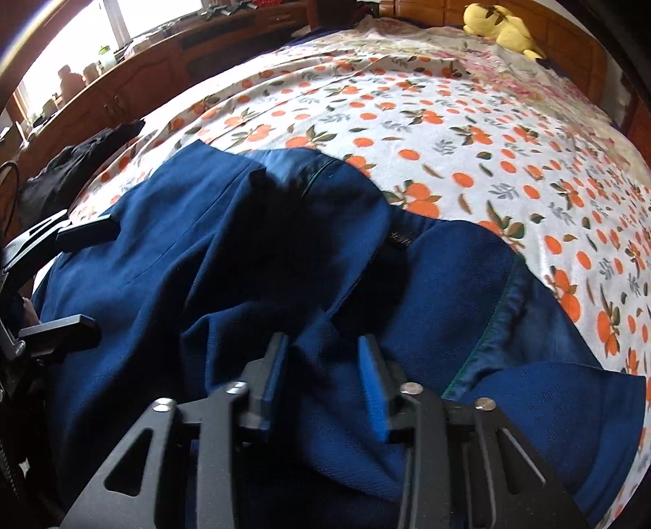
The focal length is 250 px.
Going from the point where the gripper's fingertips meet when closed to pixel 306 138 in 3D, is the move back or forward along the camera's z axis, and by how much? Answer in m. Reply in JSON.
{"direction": "forward", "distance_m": 0.077}

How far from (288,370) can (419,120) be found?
0.840 feet

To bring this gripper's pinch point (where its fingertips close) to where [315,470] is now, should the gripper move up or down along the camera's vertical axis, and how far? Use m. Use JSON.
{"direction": "down", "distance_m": 0.034}

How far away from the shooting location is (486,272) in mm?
105

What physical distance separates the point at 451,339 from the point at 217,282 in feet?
0.36

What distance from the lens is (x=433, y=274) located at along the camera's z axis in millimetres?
111

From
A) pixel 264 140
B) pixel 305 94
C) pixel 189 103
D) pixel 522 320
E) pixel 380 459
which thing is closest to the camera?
pixel 380 459

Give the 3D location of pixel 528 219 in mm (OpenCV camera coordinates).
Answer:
(142, -41, 132)

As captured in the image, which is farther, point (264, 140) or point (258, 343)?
point (264, 140)

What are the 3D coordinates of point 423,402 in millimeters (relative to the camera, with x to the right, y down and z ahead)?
(29, 37, 64)

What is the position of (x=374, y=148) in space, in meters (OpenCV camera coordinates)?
(0.039, -0.107, 0.187)

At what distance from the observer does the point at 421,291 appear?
10.9 cm

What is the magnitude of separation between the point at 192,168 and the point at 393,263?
0.586 feet

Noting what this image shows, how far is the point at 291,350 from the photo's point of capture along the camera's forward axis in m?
0.10

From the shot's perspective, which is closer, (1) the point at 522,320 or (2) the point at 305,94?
(1) the point at 522,320

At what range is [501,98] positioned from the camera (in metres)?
0.26

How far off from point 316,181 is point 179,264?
0.285 ft

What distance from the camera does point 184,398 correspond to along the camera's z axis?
98 mm

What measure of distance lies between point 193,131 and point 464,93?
15.36 inches

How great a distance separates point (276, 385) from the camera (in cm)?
7.6

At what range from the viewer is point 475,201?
0.478 feet

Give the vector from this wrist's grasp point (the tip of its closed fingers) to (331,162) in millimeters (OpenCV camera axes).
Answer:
(1, -106, 11)

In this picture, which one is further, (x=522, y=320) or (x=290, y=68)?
(x=290, y=68)

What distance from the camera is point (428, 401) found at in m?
0.07

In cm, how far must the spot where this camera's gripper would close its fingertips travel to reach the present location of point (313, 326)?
3.0

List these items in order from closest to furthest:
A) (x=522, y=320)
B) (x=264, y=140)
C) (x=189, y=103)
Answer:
(x=522, y=320) → (x=264, y=140) → (x=189, y=103)

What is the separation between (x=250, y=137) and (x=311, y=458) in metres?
0.27
